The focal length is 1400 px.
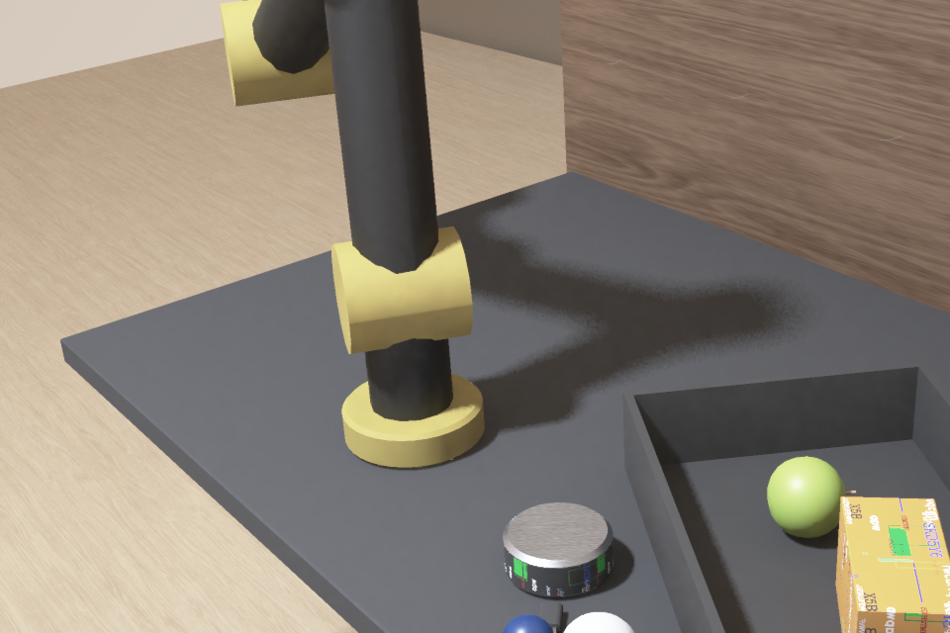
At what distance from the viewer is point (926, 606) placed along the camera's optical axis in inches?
35.08

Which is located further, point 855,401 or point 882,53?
point 882,53

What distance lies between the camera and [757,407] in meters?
1.19

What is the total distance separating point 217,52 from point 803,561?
4.54 metres

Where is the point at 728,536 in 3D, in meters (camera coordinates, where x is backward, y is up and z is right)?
(-1.108, -0.175, 0.201)

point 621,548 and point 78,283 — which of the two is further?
point 78,283

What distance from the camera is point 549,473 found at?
1214mm

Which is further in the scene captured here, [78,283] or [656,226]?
[78,283]

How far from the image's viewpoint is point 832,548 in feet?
3.56

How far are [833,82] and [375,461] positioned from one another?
63.9 cm

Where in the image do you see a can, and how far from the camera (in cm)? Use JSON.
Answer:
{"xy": [558, 550], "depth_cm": 105.2}

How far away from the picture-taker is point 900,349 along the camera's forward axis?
1.37 meters

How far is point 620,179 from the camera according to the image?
180.8cm

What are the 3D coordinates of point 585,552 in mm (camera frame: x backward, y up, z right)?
(-1048, -177, 83)

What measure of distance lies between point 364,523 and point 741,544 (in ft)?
1.01

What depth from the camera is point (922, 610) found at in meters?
0.89

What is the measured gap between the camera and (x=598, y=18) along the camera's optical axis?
5.727ft

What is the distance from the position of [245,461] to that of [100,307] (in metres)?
2.11
